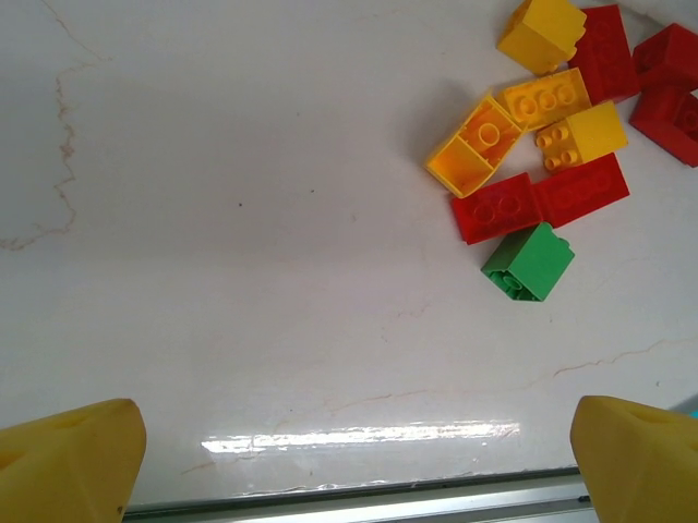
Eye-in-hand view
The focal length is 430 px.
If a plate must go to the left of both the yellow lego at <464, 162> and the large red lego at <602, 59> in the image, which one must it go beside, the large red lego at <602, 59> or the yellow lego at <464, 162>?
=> The yellow lego.
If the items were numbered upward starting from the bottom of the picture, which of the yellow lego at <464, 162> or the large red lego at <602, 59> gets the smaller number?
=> The yellow lego.
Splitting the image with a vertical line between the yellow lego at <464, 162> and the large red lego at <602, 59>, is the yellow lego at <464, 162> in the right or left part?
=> Left.
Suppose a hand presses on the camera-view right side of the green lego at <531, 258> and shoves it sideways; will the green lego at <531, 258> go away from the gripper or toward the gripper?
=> Toward the gripper.
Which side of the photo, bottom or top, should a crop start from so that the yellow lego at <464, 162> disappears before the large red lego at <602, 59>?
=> Bottom.
